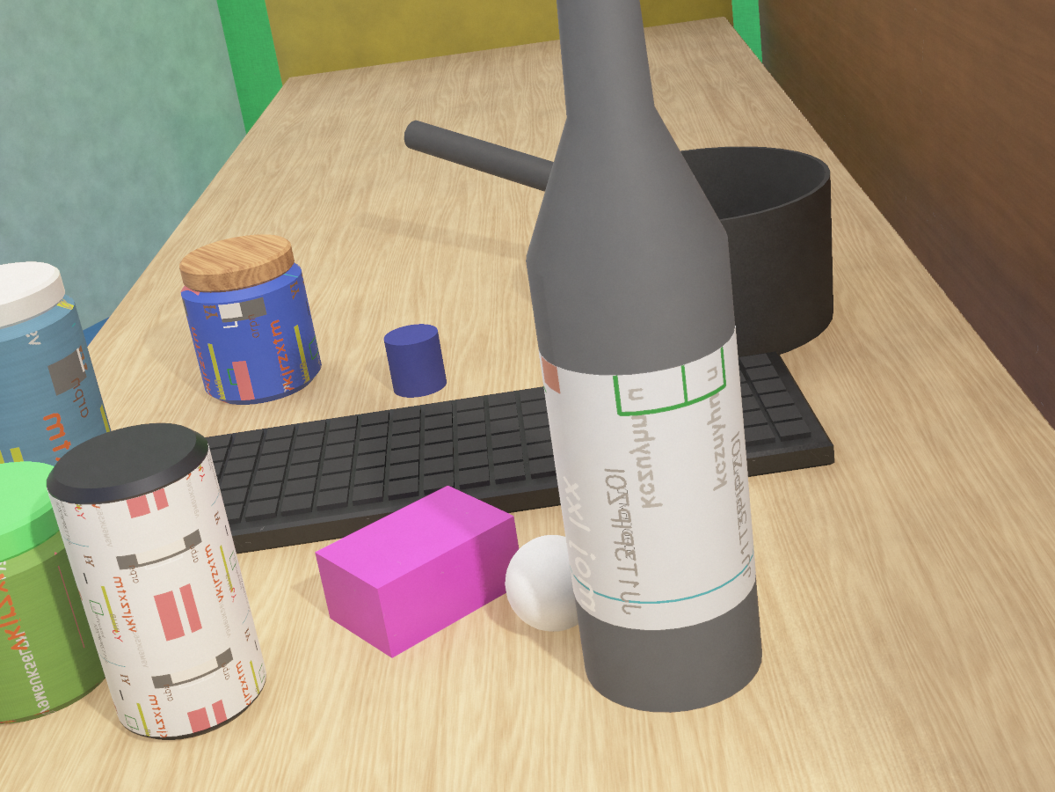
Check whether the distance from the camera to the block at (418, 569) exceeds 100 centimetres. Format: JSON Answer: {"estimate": false}
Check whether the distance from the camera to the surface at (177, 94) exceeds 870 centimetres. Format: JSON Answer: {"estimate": false}
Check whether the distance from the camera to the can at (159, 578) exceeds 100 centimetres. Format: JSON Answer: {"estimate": false}
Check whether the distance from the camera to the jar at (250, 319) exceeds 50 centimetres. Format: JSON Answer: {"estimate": true}
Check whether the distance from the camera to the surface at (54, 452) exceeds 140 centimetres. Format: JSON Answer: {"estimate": false}
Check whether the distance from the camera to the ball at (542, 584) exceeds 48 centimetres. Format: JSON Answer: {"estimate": true}
